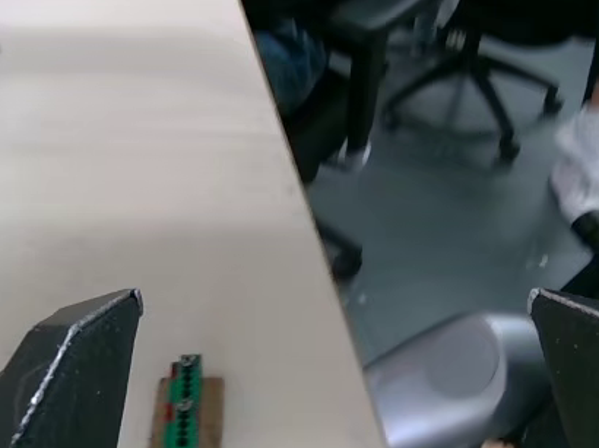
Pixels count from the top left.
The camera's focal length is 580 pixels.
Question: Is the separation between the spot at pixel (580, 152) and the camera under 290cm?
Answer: yes

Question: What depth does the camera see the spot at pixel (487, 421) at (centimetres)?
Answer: 38.8

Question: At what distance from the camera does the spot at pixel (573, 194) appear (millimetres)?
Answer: 1385

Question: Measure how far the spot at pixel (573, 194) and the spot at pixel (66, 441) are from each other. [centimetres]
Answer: 148.7

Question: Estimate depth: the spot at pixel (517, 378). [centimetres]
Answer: 38.2

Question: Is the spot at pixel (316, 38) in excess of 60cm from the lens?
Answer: yes

